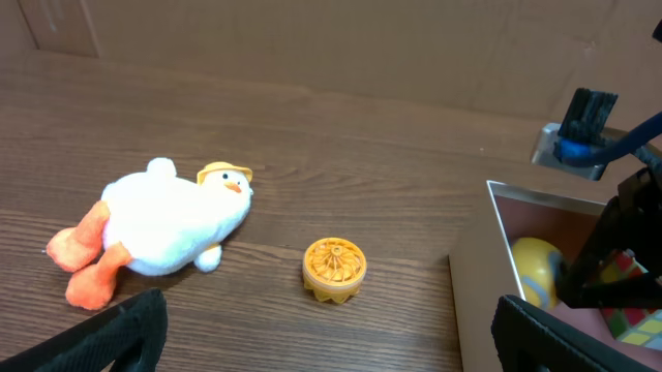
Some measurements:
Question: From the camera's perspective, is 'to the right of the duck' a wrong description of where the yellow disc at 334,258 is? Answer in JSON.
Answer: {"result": "no"}

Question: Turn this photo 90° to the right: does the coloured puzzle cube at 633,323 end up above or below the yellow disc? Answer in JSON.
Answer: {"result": "below"}

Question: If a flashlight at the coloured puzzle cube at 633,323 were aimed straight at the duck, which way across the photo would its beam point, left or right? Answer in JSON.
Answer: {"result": "left"}

